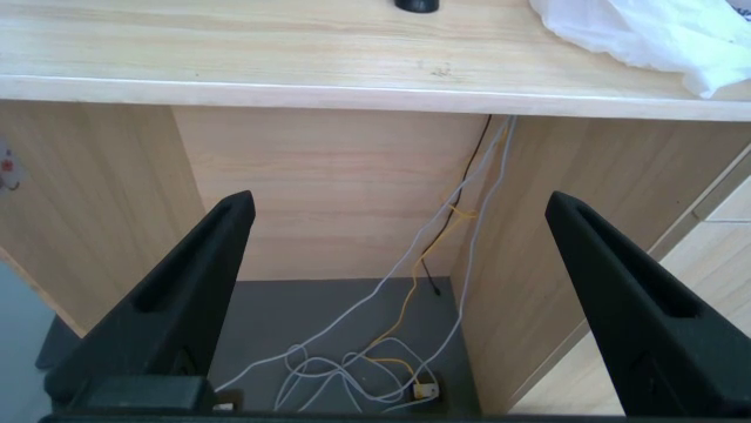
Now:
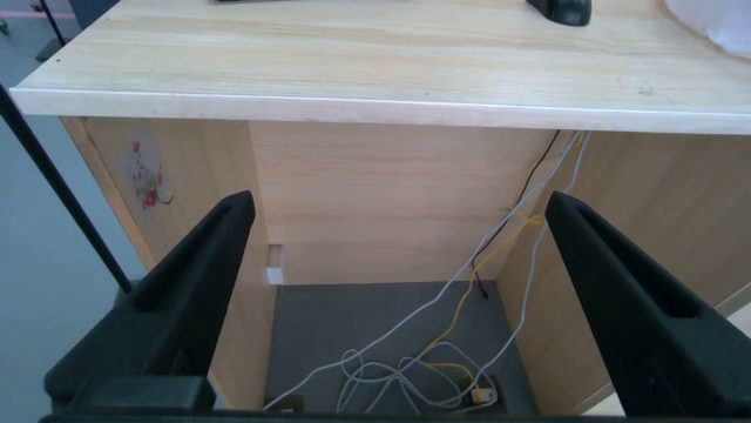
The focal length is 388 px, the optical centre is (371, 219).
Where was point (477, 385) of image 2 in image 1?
[417, 380]
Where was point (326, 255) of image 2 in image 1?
[272, 250]
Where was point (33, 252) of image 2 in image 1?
out of view
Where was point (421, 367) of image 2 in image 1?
[365, 362]
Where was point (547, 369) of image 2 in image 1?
[485, 364]
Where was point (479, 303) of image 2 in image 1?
[431, 300]
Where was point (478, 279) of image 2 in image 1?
[427, 275]
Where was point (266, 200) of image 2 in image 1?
[204, 196]
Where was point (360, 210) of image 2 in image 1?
[299, 205]
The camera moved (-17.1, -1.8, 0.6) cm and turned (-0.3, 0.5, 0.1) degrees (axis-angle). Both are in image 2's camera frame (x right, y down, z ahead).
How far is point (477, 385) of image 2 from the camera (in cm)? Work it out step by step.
In image 1: (417, 380)
Lens distortion: small
With the camera's turn undone = (417, 380) rotated by (0.3, -0.5, -0.1) degrees = (414, 377)
Parallax in x = 414 - 477 = -63 px
Pixels from centre = 414 - 371 = 43 px
Depth = (focal length × move right - pixels from centre × move ahead) / parallax = (388 × (-17.1) - 43 × 0.6) / (-63) = (-6634.8 - 25.8) / (-63) = -6660.6 / (-63) = 105.7 cm
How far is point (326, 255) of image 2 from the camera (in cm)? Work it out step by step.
In image 1: (272, 250)
Lens distortion: small
With the camera's turn undone = (272, 250) rotated by (0.3, -0.5, -0.1) degrees = (268, 248)
Parallax in x = 268 - 326 = -58 px
Pixels from centre = 268 - 371 = -103 px
Depth = (focal length × move right - pixels from centre × move ahead) / parallax = (388 × (-17.1) - (-103) × 0.6) / (-58) = (-6634.8 - (-61.8)) / (-58) = -6573 / (-58) = 113.3 cm
